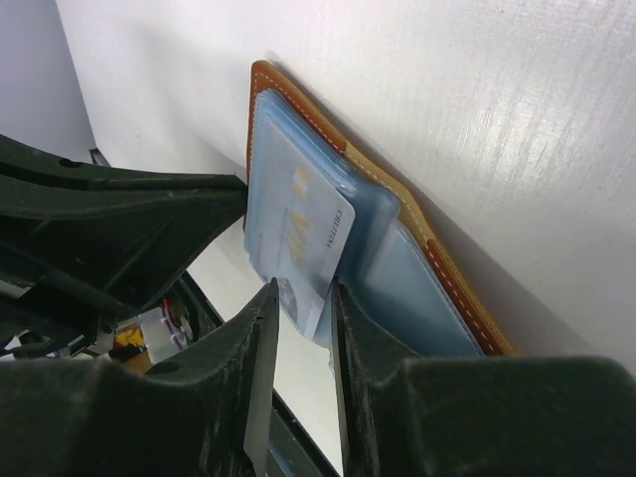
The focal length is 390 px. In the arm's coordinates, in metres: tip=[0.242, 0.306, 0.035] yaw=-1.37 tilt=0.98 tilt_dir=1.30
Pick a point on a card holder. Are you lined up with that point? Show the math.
Card holder: pixel (396, 267)
Spot straight below the gripper: (318, 286)
Error right in the picture ≈ 0.037 m
Error up in the picture ≈ 0.025 m
Picture right, in the arm's axes = (cos(yaw), sin(yaw)) = (cos(-1.37), sin(-1.37)) = (0.199, -0.980)
Picture up, in the arm's axes = (-sin(yaw), cos(yaw)) = (0.980, 0.199)
Move = error right × picture right + error up × picture up = 0.037 × (0.199, -0.980) + 0.025 × (0.980, 0.199) = (0.032, -0.031) m
New position = tip + move = (0.242, 0.306) + (0.032, -0.031) = (0.274, 0.275) m
Distance to move = √(0.032² + (-0.031)²) = 0.045 m
Lined up (within 0.02 m)? 0.045 ≥ 0.02, so no
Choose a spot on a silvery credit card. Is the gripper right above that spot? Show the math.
Silvery credit card: pixel (299, 218)
Spot straight below the gripper: (318, 286)
Error right in the picture ≈ -0.010 m
Error up in the picture ≈ 0.026 m
Picture right, in the arm's axes = (cos(yaw), sin(yaw)) = (cos(-1.37), sin(-1.37)) = (0.199, -0.980)
Picture up, in the arm's axes = (-sin(yaw), cos(yaw)) = (0.980, 0.199)
Move = error right × picture right + error up × picture up = -0.010 × (0.199, -0.980) + 0.026 × (0.980, 0.199) = (0.023, 0.015) m
New position = tip + move = (0.242, 0.306) + (0.023, 0.015) = (0.265, 0.321) m
Distance to move = √(0.023² + 0.015²) = 0.027 m
Lined up (within 0.02 m)? 0.027 ≥ 0.02, so no
